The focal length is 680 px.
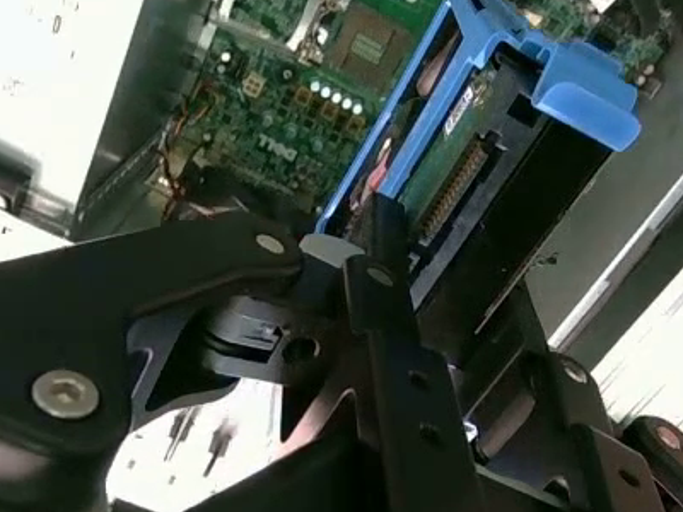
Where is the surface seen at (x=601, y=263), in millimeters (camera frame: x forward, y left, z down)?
(324, -127, 4)

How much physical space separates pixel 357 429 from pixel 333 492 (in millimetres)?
11

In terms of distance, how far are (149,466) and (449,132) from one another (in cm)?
56.1

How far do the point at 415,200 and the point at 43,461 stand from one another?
0.328 ft

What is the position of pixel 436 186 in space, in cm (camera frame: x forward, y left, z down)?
(14.1, -2.0, -1.4)

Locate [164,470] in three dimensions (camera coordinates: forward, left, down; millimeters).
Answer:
(623, 164, 200)

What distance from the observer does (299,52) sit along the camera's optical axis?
0.418m

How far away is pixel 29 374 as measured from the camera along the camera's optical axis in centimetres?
7.1

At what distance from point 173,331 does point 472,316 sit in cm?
6.7

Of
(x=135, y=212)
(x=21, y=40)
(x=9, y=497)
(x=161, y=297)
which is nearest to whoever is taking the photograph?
(x=9, y=497)

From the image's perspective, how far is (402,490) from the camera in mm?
71

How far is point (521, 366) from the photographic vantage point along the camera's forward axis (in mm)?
124

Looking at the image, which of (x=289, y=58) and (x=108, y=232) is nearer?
(x=108, y=232)

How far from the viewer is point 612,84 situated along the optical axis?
0.403 ft

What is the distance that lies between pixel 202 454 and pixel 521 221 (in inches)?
20.47

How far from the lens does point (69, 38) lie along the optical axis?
29.1 centimetres

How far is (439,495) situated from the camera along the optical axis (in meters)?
0.072

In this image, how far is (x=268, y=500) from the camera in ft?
0.234

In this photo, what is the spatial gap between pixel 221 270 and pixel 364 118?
1.149ft

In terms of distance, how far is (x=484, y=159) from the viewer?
13.0 centimetres

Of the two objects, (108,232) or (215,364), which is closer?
(215,364)

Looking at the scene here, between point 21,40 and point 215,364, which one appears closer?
point 215,364

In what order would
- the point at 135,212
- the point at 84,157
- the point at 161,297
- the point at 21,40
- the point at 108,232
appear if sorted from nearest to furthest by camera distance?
the point at 161,297
the point at 21,40
the point at 84,157
the point at 108,232
the point at 135,212
